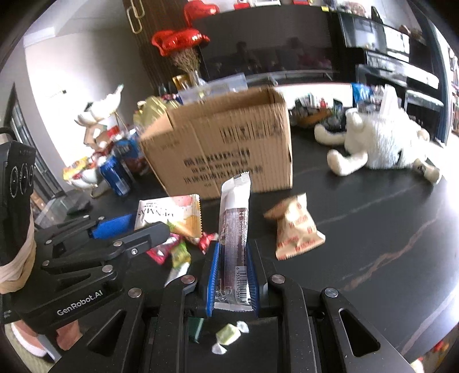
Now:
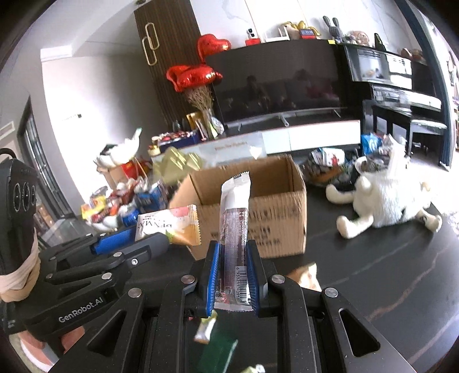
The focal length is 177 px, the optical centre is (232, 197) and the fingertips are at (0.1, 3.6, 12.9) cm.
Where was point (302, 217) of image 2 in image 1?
[285, 136]
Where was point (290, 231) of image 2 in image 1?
[273, 155]
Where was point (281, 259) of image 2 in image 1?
[266, 194]
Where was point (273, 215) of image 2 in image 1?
[251, 133]
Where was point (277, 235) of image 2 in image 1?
[258, 160]
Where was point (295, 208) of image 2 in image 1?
[276, 124]
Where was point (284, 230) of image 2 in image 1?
[266, 154]
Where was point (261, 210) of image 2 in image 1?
[236, 125]
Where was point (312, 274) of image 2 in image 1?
[301, 204]
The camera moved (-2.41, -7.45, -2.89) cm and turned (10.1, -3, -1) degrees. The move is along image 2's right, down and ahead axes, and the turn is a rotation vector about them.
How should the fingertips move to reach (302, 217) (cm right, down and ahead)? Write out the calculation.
In image 1: (285, 136)
Lens distortion: too large to triangulate
Depth ≈ 26.8 cm
Right of the camera ≈ 11.3 cm
Down from the camera ≈ 3.1 cm
Offset = (right, down, depth) - fingertips = (11.3, 3.1, 26.8) - (0.1, 3.6, 12.9) = (11.2, -0.5, 13.9) cm
Between the fingers? no
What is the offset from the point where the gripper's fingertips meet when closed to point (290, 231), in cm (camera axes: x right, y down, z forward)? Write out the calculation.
In image 1: (273, 155)
Lens distortion: too large to triangulate
Depth ≈ 28.9 cm
Right of the camera ≈ 10.0 cm
Down from the camera ≈ 5.9 cm
Offset = (right, down, depth) - fingertips = (10.0, 5.9, 28.9) - (0.1, 3.6, 12.9) = (9.9, 2.3, 16.0) cm
Between the fingers? no
